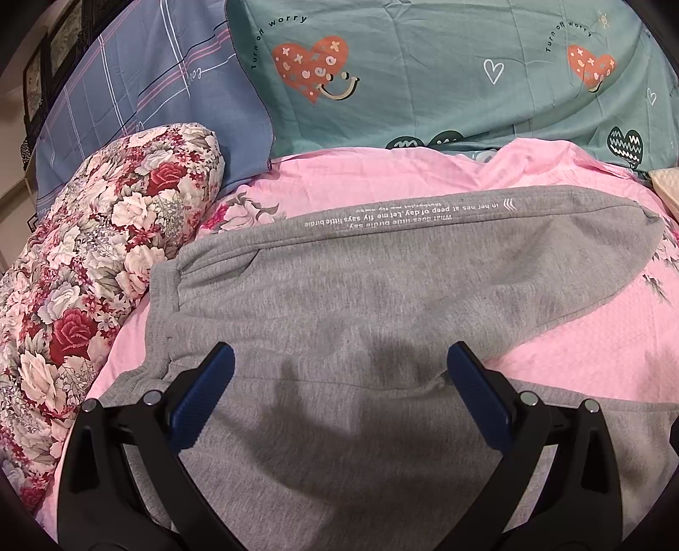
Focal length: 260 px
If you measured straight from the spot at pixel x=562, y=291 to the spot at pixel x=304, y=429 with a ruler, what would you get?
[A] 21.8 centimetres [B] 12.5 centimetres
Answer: A
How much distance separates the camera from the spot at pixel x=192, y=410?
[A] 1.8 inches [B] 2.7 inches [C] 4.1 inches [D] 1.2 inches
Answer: B
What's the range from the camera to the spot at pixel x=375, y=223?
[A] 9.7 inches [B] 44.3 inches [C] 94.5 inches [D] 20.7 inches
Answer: A
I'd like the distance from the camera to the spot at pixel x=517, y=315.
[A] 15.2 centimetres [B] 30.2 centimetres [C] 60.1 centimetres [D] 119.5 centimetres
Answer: A
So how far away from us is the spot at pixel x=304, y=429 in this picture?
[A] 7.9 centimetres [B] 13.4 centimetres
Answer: B
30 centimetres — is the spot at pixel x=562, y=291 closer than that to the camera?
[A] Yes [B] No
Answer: A
